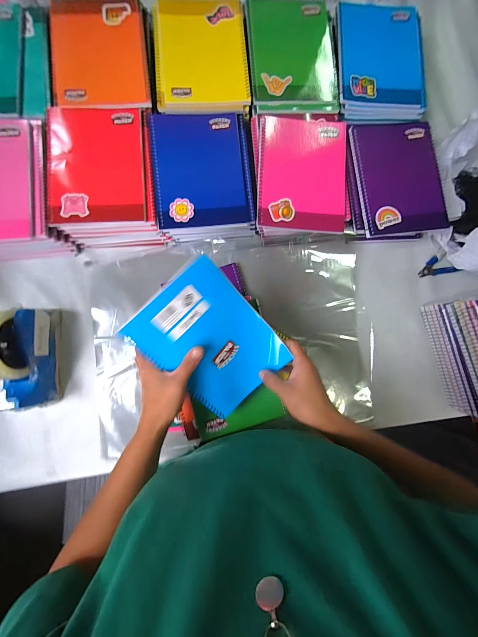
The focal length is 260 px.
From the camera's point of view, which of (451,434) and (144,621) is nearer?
(144,621)

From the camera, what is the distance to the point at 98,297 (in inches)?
18.62

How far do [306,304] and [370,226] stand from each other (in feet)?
0.561

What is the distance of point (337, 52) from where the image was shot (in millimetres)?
463

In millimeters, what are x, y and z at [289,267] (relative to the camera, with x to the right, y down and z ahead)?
(98, -98, 495)

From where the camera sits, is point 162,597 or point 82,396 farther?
point 82,396

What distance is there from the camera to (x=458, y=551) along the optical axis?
17.0cm

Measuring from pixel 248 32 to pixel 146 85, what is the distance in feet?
0.667

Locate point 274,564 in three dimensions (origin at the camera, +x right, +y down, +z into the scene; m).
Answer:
(0.023, 0.165, 0.173)

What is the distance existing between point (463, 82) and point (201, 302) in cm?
74.8

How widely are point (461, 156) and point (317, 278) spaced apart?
346mm

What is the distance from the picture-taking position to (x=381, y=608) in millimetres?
139

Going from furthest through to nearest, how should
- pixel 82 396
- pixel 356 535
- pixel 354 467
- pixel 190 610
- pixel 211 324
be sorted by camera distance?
pixel 82 396 > pixel 211 324 > pixel 354 467 > pixel 356 535 > pixel 190 610

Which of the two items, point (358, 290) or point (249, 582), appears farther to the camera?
point (358, 290)

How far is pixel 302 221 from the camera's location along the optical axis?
433mm

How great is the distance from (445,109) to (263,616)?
2.790 feet

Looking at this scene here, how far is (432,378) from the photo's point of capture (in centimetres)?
49.0

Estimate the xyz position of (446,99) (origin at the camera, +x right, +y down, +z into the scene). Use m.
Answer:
(0.444, -0.468, 0.552)

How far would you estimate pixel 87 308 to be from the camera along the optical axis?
470 mm

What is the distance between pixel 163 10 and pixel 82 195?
0.360 metres

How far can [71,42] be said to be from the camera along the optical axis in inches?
17.03

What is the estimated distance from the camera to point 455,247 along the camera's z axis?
0.492 metres

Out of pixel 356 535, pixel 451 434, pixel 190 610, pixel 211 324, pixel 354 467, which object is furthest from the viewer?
pixel 451 434
